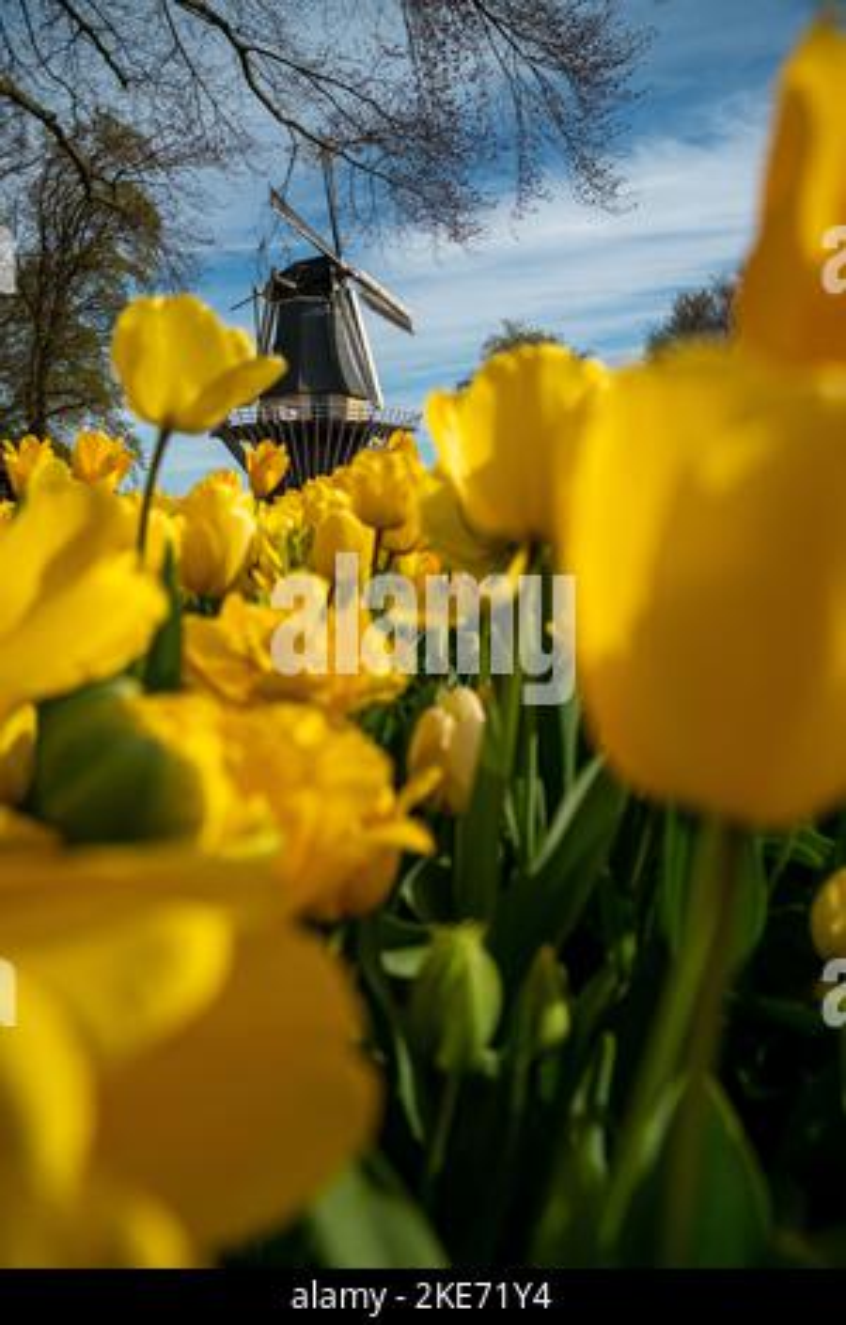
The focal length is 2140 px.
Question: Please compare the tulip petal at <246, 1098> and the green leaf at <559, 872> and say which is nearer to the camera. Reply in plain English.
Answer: The tulip petal.

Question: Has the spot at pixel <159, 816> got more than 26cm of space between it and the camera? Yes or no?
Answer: Yes.

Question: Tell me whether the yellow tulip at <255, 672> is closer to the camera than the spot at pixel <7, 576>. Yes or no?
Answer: No.

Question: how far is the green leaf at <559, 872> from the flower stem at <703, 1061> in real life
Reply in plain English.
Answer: Roughly 26.3cm in a straight line.

